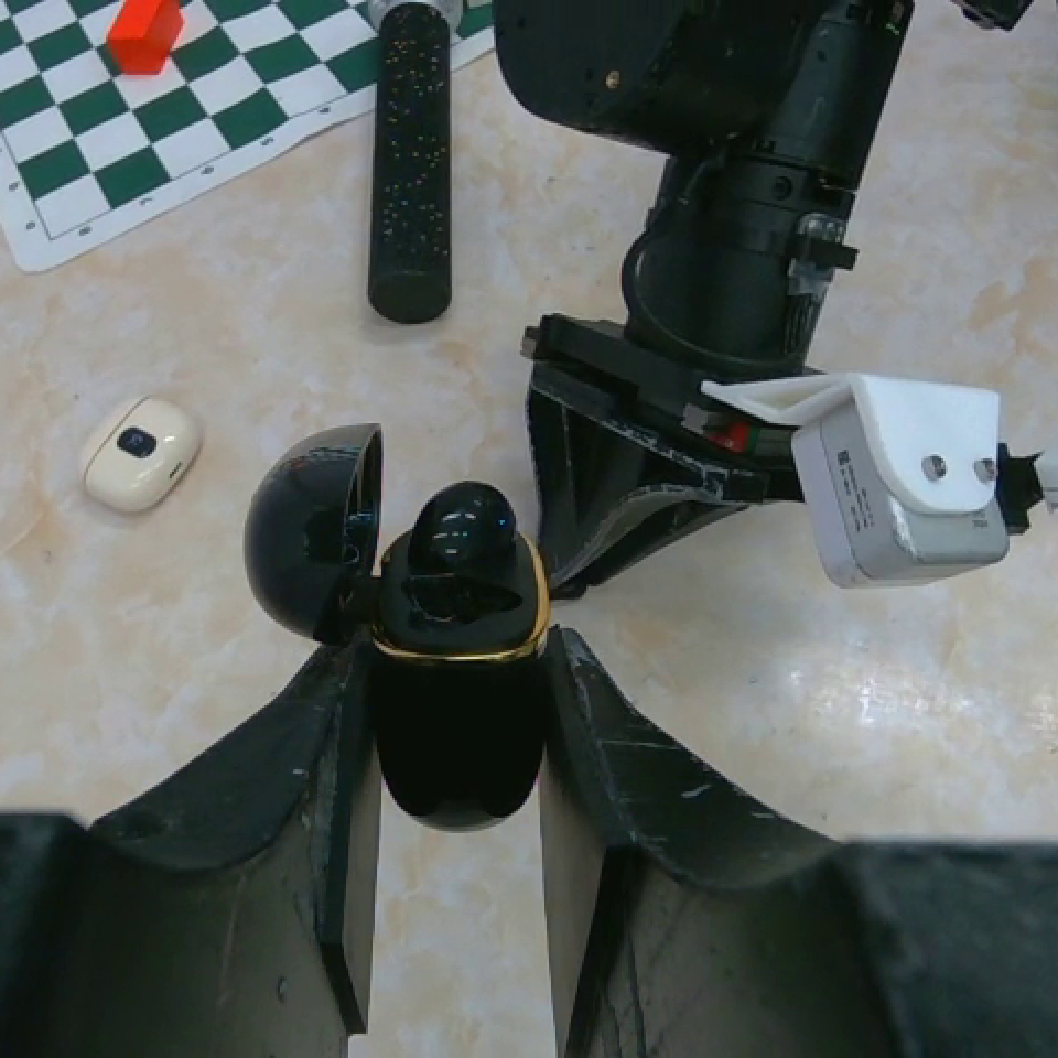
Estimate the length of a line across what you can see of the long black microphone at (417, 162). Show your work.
Real span ≈ 3.7 cm
Edge pixels: (373, 162), (448, 162)
Apparent span = 448 − 373 = 75 px
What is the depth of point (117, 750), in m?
0.375
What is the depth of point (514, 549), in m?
0.128
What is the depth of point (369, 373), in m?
0.445
